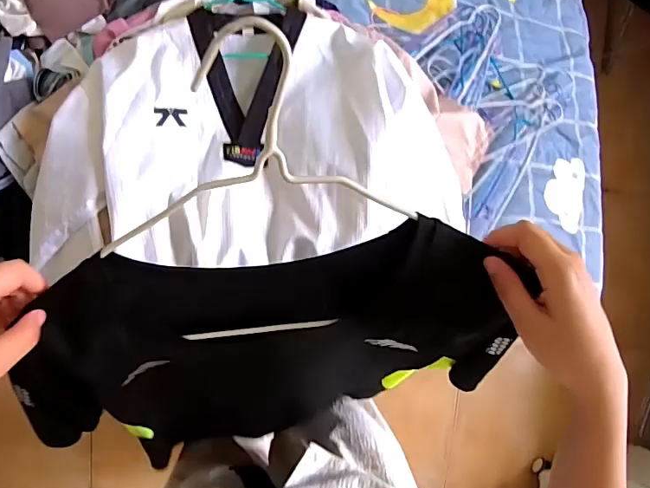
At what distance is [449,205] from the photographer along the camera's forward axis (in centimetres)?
89.4

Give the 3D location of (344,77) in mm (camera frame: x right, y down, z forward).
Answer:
(40, -269, 840)

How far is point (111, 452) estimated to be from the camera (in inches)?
49.93

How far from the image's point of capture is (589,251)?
1.050 meters

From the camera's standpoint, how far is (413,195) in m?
0.849

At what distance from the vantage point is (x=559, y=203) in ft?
3.385

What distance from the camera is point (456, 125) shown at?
93.0 centimetres

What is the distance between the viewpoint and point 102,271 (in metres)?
0.323

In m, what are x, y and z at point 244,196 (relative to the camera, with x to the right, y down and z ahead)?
(-0.124, -0.074, 0.821)

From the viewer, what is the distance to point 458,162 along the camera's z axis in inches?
36.32

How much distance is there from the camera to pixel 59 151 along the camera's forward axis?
745 mm

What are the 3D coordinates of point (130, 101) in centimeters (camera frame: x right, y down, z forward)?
(-29.1, -22.3, 76.1)
